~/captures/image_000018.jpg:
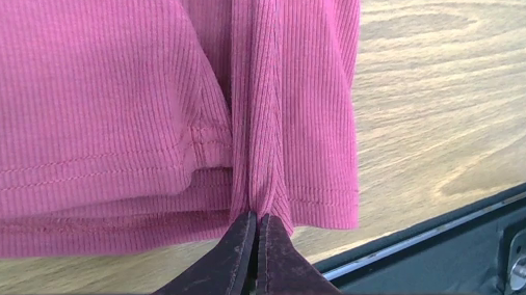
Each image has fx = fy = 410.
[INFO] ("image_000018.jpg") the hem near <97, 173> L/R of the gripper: left
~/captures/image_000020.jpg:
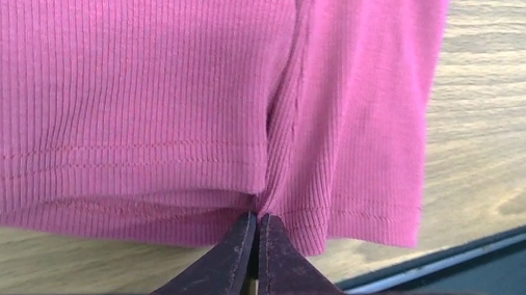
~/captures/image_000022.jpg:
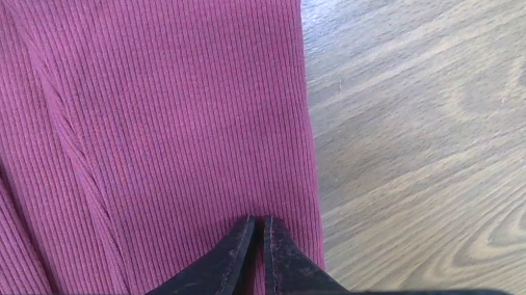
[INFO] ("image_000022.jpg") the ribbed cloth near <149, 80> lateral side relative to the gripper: left
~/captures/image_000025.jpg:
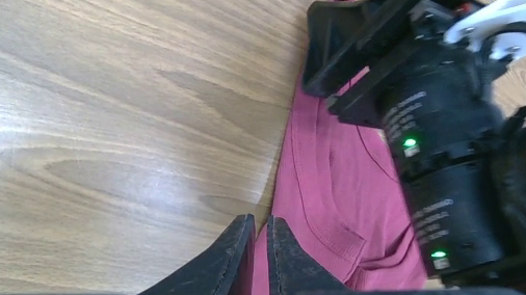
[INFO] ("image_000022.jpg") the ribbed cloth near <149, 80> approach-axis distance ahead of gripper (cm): 2.4
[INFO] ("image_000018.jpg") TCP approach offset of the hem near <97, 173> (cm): 0.5
